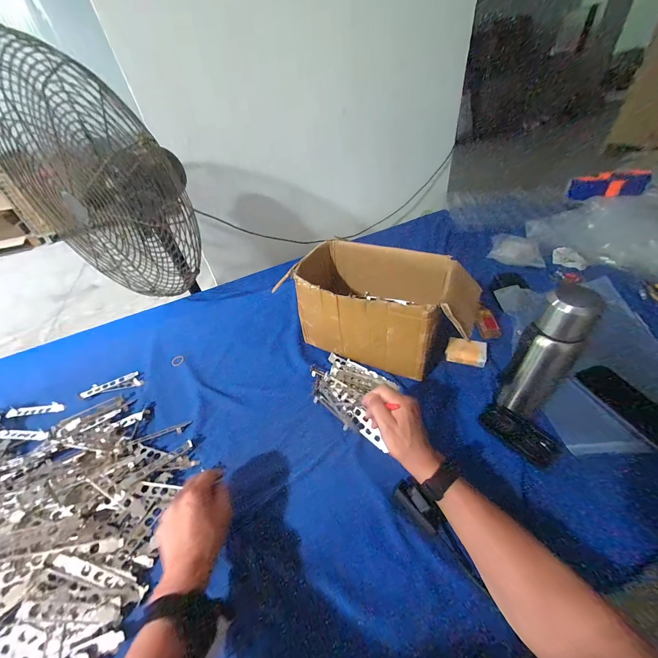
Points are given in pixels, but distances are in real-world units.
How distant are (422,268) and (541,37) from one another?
40.18 inches

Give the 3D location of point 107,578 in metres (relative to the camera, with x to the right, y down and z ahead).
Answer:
(-0.305, 0.343, 0.392)

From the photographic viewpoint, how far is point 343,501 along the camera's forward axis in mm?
446

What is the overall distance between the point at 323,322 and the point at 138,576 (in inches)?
19.13

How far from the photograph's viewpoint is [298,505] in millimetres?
450

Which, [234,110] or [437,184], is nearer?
[234,110]

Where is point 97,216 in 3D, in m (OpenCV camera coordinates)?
(-0.541, -0.264, 0.667)

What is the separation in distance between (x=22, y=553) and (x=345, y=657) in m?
0.469

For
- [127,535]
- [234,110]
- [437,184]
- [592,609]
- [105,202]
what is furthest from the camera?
[437,184]

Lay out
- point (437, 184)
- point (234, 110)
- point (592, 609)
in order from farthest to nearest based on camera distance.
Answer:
point (437, 184) → point (234, 110) → point (592, 609)

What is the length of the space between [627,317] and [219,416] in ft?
3.090

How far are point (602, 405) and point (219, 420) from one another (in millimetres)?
719

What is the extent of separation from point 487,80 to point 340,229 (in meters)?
0.833

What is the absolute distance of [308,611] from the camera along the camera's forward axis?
374 mm

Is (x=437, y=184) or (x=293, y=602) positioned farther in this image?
(x=437, y=184)

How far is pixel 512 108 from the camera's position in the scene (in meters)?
1.066

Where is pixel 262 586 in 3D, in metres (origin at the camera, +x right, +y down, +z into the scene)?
(-0.090, 0.348, 0.386)

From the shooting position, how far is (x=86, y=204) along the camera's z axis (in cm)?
64.7

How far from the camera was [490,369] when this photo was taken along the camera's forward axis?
1.881 ft

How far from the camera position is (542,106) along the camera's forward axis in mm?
921

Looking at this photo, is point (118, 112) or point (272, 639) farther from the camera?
point (118, 112)

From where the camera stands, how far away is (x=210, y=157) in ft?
3.630

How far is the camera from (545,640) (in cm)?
28.9
